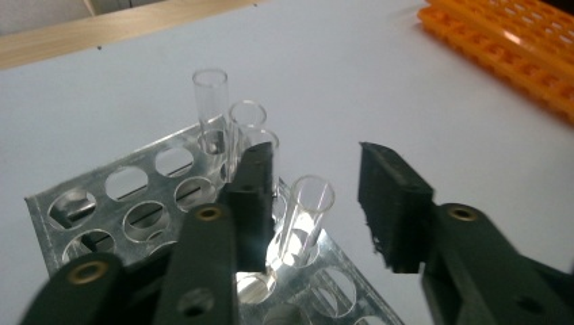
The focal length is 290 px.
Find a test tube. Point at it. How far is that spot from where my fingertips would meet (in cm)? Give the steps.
Where the fingertips would meet: pixel (313, 179), depth ≈ 11.2 cm
Test tube: pixel (210, 77), depth ≈ 12.9 cm
Forward = object depth - fingertip depth = 12.9 - 11.2 = 1.7 cm
Right of the fingertips ≈ -4.4 cm
Down from the fingertips ≈ -4.4 cm
Distance = √(forward² + right² + down²) = √(1.7² + (-4.4)² + (-4.4)²) = 6.5 cm
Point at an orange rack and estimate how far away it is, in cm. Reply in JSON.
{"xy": [513, 34], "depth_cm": 31.7}
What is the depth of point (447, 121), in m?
0.293
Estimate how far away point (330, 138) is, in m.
0.262
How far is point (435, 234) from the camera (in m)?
0.070
